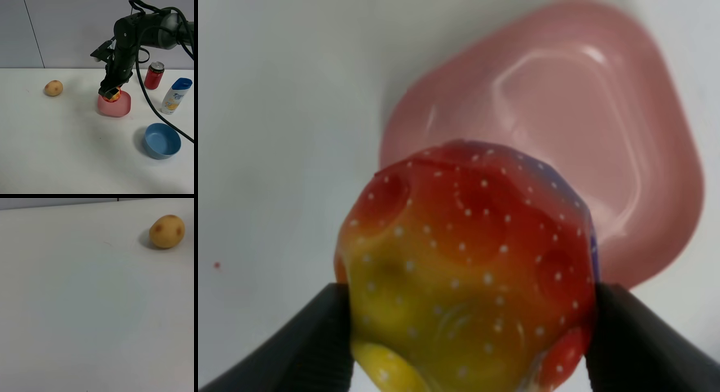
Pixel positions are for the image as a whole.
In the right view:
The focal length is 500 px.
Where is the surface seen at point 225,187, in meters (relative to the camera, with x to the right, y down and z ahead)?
(-0.108, -0.004, 0.230)

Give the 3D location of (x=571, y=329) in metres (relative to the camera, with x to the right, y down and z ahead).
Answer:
(0.023, 0.028, 0.105)

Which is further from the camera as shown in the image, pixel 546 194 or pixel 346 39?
pixel 346 39

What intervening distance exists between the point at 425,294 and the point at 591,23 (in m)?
0.165

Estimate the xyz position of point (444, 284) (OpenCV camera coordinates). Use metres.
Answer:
(-0.003, 0.018, 0.099)

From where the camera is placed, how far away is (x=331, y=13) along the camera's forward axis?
21.4cm

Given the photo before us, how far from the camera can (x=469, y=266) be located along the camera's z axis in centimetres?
10.0

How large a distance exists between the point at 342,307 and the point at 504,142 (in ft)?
0.469

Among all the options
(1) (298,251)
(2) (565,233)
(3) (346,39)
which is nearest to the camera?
(2) (565,233)

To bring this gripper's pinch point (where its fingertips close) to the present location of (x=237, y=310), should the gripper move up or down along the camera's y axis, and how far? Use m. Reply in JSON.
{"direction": "down", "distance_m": 0.026}

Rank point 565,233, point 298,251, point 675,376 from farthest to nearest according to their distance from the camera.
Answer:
point 298,251, point 565,233, point 675,376

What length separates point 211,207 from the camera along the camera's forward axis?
23.2 centimetres

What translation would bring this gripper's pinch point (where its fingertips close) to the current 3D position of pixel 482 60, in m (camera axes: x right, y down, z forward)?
(0.007, -0.089, 0.096)

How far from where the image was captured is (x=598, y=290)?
0.113 meters

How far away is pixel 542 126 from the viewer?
0.232m

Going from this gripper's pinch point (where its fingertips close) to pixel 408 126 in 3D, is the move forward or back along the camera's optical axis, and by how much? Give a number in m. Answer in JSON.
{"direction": "forward", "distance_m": 0.102}

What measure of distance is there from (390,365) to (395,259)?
0.023m

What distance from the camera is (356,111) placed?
22.5 centimetres

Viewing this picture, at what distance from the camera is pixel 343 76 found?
0.724 feet

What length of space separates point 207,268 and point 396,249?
0.571ft

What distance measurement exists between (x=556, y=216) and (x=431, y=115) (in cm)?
12.9

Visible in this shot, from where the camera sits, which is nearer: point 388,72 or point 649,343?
point 649,343

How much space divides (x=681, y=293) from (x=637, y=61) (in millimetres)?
123

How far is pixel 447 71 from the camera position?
0.216m

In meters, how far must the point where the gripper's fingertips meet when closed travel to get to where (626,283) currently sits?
0.161

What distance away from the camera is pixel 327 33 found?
216 millimetres

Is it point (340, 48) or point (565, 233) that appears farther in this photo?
point (340, 48)
